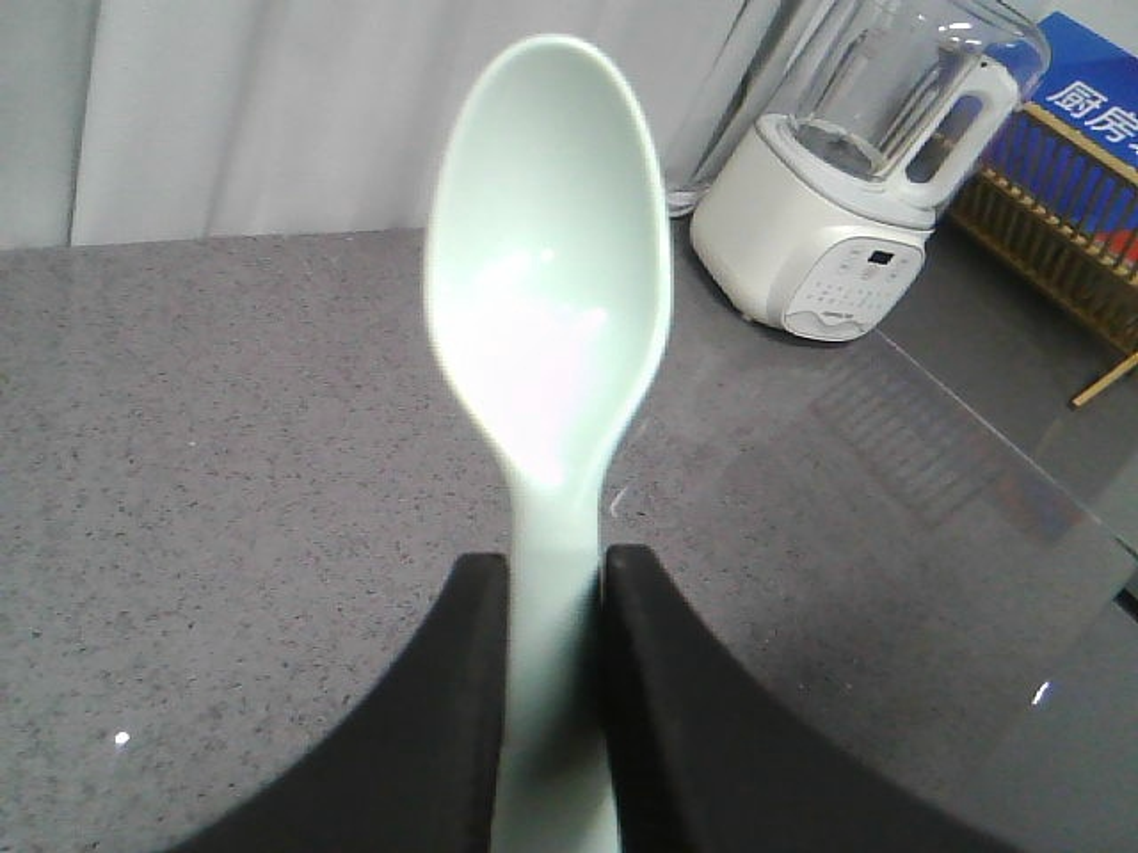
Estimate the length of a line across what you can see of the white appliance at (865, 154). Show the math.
True size ≈ 20.8 cm
Edges: (776, 95), (943, 206)
Size in pixels = √((943 - 776)² + (206 - 95)²) = 201 px
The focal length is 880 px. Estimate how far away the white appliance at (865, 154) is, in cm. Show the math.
Depth = focal length × true size / size in pixels = 880 × 20.8 / 201 = 91.1 cm
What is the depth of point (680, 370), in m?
0.84
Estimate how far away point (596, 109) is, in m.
0.14
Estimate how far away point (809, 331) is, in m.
0.95
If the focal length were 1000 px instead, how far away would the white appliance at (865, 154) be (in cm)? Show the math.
Depth = focal length × true size / size in pixels = 1000 × 20.8 / 201 = 103.5 cm
